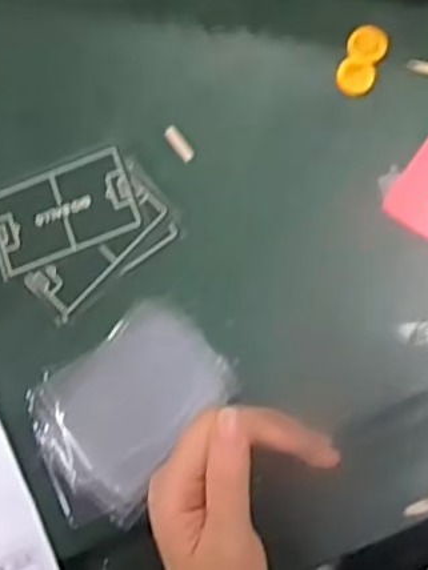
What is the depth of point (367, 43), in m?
0.416
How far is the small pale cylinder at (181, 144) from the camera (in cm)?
42.3
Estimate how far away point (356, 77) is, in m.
0.415
